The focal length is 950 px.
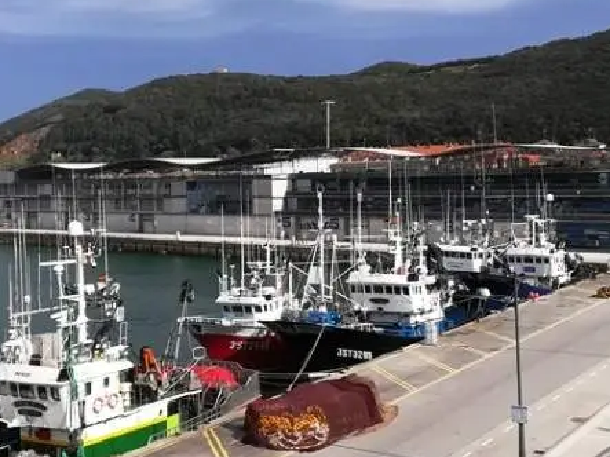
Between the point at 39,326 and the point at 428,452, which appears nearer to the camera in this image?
the point at 428,452

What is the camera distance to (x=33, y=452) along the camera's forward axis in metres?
22.7

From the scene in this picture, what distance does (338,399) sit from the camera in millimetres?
25547

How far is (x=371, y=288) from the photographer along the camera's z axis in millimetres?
47922

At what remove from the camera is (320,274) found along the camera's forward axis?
172 feet

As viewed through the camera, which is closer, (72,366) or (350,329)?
(72,366)

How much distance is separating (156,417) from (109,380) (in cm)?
238

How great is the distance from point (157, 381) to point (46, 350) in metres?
4.44

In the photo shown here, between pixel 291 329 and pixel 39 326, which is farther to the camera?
pixel 39 326

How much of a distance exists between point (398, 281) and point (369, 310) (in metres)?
2.04

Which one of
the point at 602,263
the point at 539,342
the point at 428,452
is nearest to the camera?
the point at 428,452

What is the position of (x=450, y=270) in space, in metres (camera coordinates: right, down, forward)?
(10.24, 3.03, 68.39)

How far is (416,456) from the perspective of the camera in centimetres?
2389

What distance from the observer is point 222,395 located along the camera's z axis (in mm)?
31110

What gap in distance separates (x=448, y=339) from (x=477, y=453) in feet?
61.0

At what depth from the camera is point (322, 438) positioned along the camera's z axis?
24516 mm

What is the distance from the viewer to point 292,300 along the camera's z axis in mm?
49581

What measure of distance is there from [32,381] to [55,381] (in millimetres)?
639

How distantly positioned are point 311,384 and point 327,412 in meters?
1.70

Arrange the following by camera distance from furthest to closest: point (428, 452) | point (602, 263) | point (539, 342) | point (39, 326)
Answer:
1. point (602, 263)
2. point (39, 326)
3. point (539, 342)
4. point (428, 452)

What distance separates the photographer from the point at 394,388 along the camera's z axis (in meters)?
32.0

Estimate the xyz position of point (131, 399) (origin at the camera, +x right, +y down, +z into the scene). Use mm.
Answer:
(-5146, 5094, 27640)

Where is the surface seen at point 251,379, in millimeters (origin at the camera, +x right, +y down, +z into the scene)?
(-1978, 5553, 34640)
